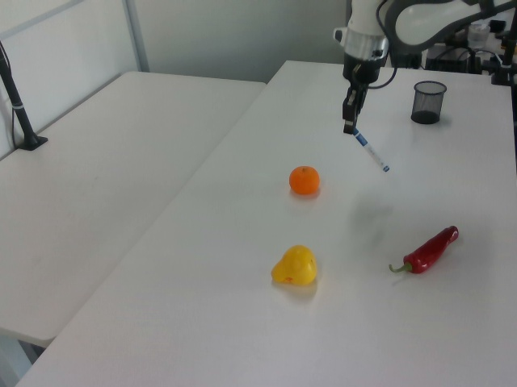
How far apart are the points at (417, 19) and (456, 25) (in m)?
0.07
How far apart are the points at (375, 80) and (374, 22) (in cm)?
12.4
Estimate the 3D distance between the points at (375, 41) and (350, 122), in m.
0.19
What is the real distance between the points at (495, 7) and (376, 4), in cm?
20.6
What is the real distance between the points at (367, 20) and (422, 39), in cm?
13.8
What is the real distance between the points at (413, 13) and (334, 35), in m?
0.25
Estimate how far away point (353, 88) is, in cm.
101.8
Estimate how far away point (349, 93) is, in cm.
102.3
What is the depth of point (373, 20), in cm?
92.8
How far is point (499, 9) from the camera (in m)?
0.79
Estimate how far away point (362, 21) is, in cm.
93.7
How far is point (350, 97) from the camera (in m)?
1.02
